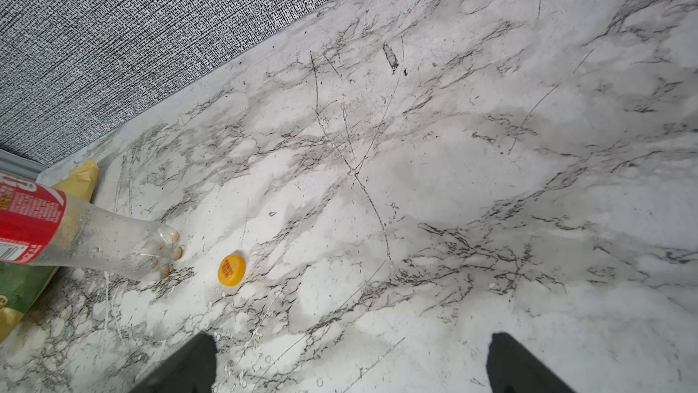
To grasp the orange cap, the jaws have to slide left.
